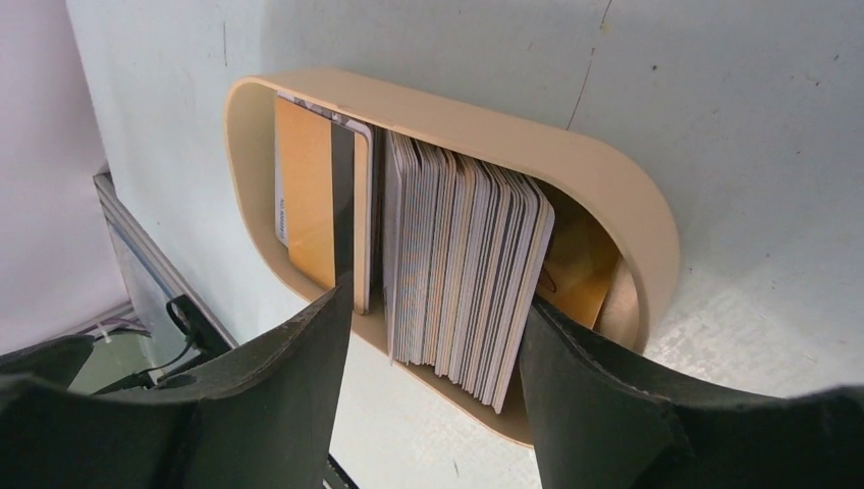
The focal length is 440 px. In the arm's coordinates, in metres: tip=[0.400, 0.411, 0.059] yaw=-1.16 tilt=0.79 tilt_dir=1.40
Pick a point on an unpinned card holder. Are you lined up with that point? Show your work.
Unpinned card holder: pixel (550, 153)
Going straight down, the gripper lands at: (431, 294)
Offset right in the image ~ 0.030 m
Offset up in the image ~ 0.051 m
Image right, in the arm's axes = (cos(yaw), sin(yaw)) = (cos(-1.16), sin(-1.16)) = (0.399, -0.917)
Image up, in the arm's axes = (-sin(yaw), cos(yaw)) = (0.917, 0.399)
Move = offset right * image right + offset up * image up = 0.030 * (0.399, -0.917) + 0.051 * (0.917, 0.399) = (0.059, -0.007) m
Target = tip + move = (0.400, 0.411) + (0.059, -0.007) = (0.459, 0.404) m
Length of the move = sqrt(0.059**2 + (-0.007)**2) = 0.059 m
Lined up (within 0.02 m)? 0.059 >= 0.02, so no
